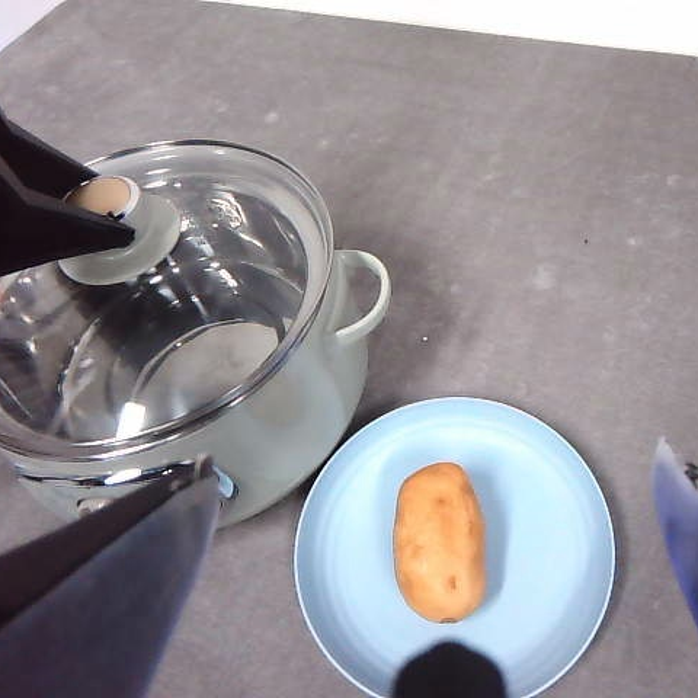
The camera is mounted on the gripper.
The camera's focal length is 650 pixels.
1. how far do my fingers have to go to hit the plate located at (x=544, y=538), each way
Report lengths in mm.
69mm right, 198mm down and 236mm forward
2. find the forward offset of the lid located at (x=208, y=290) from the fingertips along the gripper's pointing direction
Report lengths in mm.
382mm
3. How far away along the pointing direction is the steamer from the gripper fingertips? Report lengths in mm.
250mm
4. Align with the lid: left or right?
left
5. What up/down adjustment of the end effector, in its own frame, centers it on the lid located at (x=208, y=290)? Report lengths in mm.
73mm down
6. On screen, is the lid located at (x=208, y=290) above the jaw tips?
yes
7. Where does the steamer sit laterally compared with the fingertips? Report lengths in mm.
78mm left
